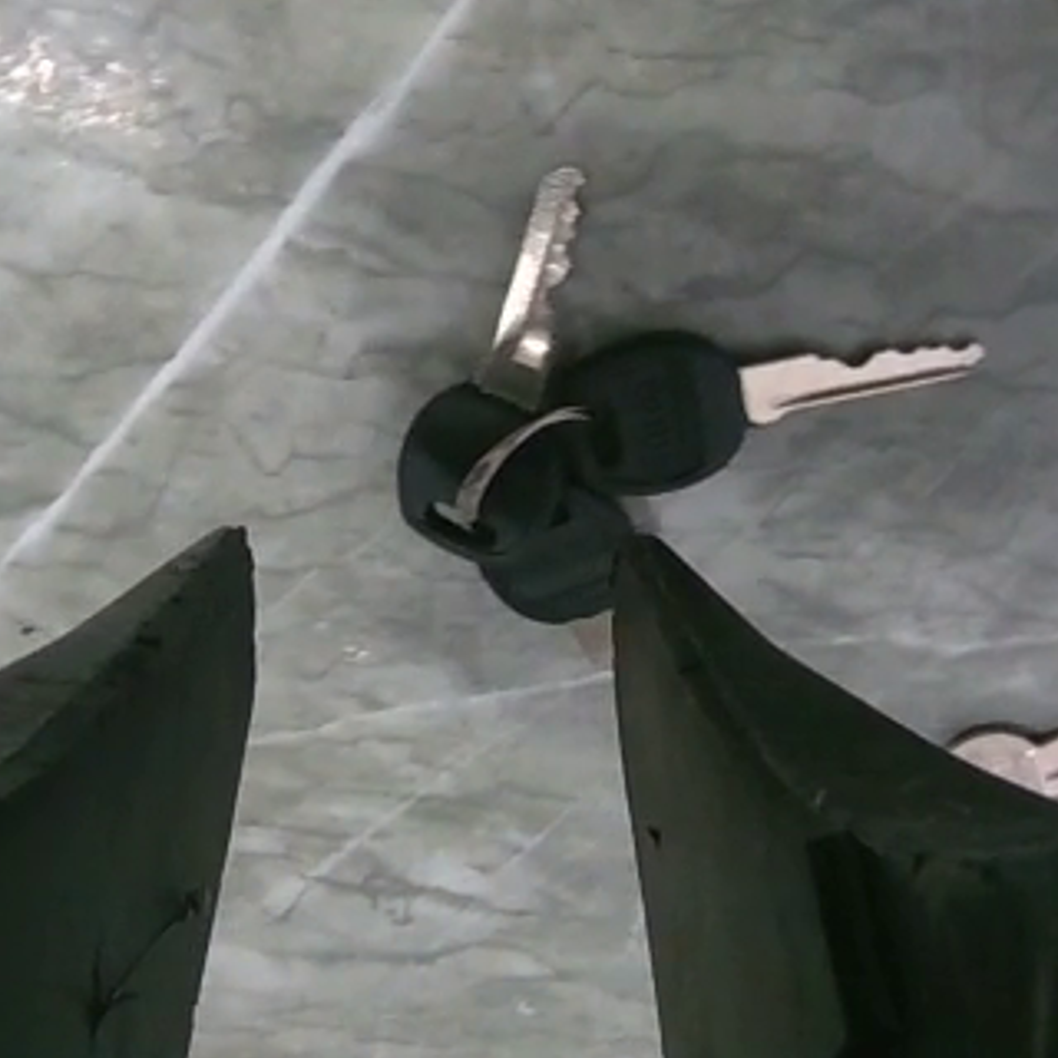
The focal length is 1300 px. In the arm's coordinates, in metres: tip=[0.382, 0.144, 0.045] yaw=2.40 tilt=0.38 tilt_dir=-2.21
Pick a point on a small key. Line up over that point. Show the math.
Small key: pixel (557, 580)
Spot straight below the gripper: (442, 451)
Gap right in the image ~ 0.015 m
Gap up in the image ~ -0.023 m
Image right, in the arm's axes = (cos(yaw), sin(yaw)) = (cos(2.40), sin(2.40)) = (-0.737, 0.675)
Image up, in the arm's axes = (-sin(yaw), cos(yaw)) = (-0.675, -0.737)
Move = gap right * image right + gap up * image up = 0.015 * (-0.737, 0.675) + (-0.023) * (-0.675, -0.737) = (0.004, 0.027) m
Goal = tip + move = (0.382, 0.144) + (0.004, 0.027) = (0.386, 0.171) m
Distance to move = sqrt(0.004**2 + 0.027**2) = 0.027 m
Lined up before moving (within 0.02 m)? 0.027 >= 0.02, so no
